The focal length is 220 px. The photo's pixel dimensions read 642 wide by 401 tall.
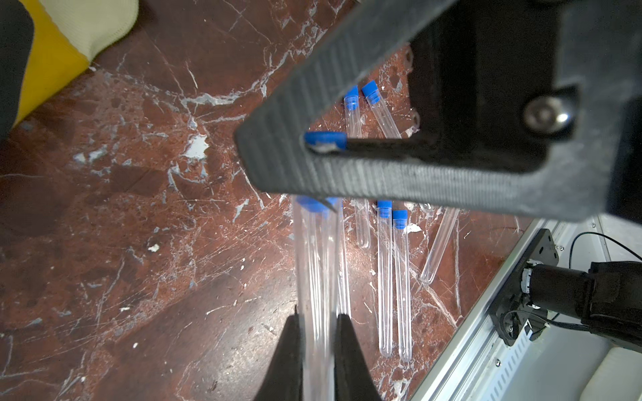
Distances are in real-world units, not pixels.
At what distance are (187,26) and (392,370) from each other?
37.2 centimetres

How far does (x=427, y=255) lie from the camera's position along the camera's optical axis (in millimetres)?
286

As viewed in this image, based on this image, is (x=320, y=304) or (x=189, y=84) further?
(x=189, y=84)

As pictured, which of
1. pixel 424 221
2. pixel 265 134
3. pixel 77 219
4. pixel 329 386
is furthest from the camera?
pixel 424 221

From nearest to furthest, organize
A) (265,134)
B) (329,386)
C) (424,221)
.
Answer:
1. (265,134)
2. (329,386)
3. (424,221)

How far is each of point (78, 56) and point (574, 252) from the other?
2.498 ft

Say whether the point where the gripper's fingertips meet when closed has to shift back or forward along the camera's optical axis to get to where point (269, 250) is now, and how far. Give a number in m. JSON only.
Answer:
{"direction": "forward", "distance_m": 0.106}

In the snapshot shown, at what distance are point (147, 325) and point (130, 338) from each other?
0.038ft

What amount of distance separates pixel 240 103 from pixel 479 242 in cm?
35.9

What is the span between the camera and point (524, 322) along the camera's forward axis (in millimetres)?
349

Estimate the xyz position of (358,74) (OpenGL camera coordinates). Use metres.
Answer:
(0.007, 0.022, -0.042)

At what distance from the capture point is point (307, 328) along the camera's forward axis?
89 millimetres

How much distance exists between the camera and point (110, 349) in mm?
154

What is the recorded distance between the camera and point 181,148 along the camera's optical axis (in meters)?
0.176

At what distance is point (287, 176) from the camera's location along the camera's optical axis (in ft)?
0.165

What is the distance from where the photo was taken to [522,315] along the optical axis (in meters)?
0.346

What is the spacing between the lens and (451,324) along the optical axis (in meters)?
0.299

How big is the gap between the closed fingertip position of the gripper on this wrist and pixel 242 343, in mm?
131

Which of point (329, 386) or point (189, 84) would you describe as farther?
point (189, 84)

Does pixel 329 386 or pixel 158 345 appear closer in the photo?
pixel 329 386

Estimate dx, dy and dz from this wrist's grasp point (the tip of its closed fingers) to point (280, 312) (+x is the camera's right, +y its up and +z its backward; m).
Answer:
(-0.036, -0.046, -0.109)

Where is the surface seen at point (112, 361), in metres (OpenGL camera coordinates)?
(-0.143, -0.104, -0.154)

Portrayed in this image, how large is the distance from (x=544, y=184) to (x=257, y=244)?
0.612ft

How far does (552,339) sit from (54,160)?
0.699 m

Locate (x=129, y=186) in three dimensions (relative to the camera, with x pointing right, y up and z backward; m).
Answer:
(-0.137, 0.009, -0.162)

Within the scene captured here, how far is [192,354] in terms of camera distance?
175mm

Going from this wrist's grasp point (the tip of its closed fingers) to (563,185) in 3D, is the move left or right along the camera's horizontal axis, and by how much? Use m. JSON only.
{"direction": "right", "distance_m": 0.049}
